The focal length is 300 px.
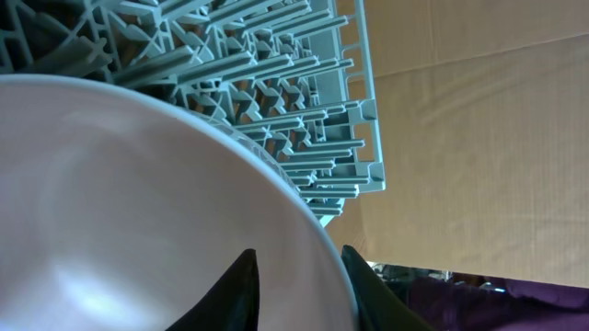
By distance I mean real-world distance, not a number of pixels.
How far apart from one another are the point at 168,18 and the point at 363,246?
1.984ft

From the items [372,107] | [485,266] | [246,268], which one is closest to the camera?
[246,268]

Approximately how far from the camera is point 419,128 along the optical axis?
57.3cm

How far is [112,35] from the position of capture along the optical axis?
203 millimetres

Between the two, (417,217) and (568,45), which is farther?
(417,217)

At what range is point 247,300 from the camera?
77mm

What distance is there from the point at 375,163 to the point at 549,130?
0.950 ft

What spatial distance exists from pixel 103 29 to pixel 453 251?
2.170 feet

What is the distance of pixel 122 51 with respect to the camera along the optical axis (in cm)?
21.2

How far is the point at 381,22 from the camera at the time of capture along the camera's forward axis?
0.56 m

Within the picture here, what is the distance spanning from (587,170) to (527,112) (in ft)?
0.40

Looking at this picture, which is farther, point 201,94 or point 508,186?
point 508,186

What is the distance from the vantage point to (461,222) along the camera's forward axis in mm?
578

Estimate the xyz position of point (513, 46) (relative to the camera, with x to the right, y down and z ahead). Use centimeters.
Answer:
(35.2, -18.7, 46.8)

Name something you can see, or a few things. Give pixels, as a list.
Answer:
- white bowl (139, 202)

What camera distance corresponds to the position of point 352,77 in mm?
450

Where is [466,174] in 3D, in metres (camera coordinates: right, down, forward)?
(0.324, 0.019, 0.551)

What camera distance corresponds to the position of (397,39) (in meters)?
0.55
